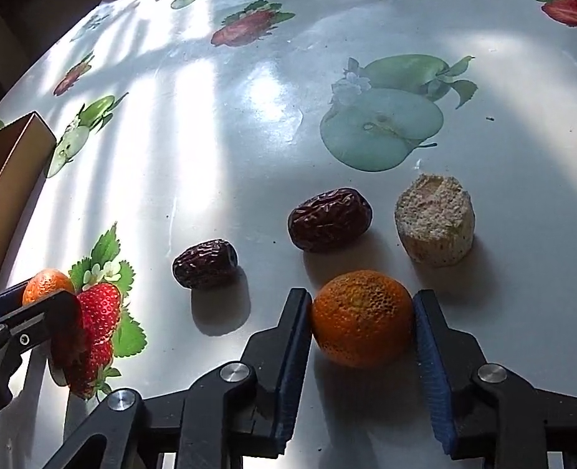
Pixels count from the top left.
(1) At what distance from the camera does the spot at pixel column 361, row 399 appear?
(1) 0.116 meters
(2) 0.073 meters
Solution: 1
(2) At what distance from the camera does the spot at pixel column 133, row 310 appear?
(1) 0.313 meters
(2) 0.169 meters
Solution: 2
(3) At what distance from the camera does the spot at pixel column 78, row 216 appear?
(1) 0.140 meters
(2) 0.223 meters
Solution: 2
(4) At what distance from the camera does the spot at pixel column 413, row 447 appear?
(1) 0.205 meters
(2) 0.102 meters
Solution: 2
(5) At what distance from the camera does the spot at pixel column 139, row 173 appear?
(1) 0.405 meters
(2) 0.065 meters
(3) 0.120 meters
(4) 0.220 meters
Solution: 4
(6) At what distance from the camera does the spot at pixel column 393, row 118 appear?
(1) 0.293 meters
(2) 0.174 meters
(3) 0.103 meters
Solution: 2
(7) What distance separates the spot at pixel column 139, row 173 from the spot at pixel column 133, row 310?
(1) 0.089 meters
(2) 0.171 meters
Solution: 1
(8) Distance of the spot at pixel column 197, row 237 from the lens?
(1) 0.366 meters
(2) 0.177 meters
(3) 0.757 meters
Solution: 2
